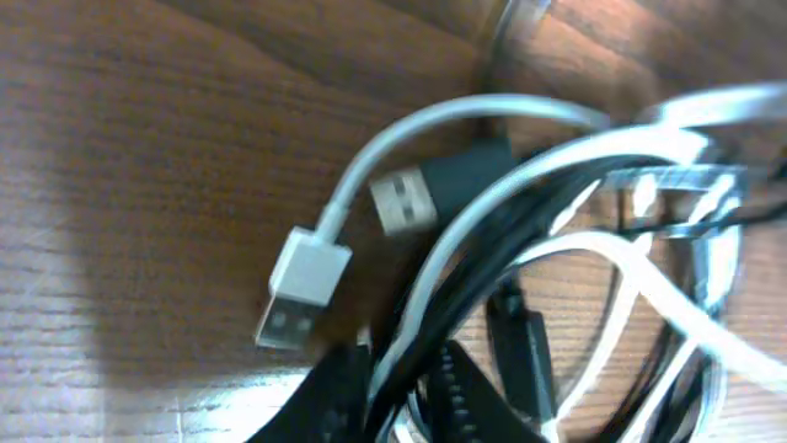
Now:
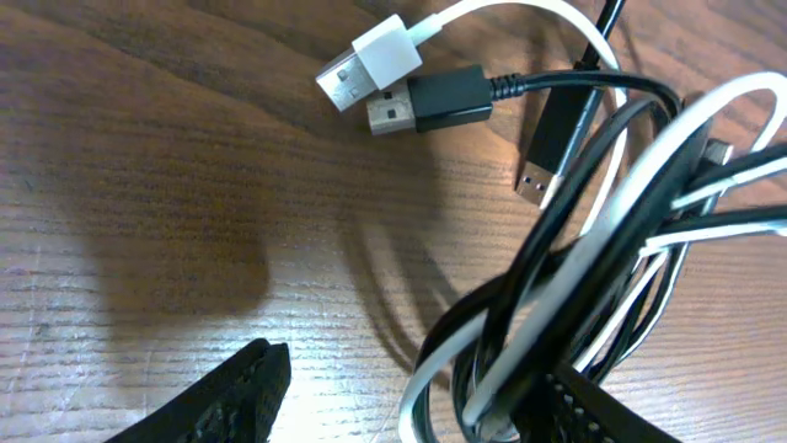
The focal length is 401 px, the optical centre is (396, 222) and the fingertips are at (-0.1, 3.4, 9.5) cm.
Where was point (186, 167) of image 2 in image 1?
[152, 116]
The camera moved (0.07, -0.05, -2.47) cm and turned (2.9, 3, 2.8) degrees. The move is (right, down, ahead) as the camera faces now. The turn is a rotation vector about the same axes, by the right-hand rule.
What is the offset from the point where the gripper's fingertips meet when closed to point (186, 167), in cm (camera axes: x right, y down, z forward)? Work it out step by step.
In image 1: (152, 116)
Lens distortion: small
With the camera's turn undone = (152, 116) rotated by (-2.9, -3, -2.8) degrees = (121, 147)
Parallax in x = 121 - 186 = -65 px
Pixels from centre = 121 - 396 = -275 px
Depth = (focal length × move right - pixels from centre × move ahead) / parallax = (401 × 0.07 - (-275) × (-2.47)) / (-65) = (28.07 - 679.25) / (-65) = -651.18 / (-65) = 10.0 cm
Right of the camera = (x - centre x) × depth / focal length = (186 - 396) × 10.0 / 401 = -5.2 cm
Down from the camera = (y - centre y) × depth / focal length = (167 - 222) × 10.0 / 401 = -1.4 cm
From the fingertips = (right, down, depth) - fingertips = (-5.2, -1.4, 10.0) - (-0.1, 3.4, 9.5) = (-5.1, -4.8, 0.5) cm
Is that point where the fingertips would close? no
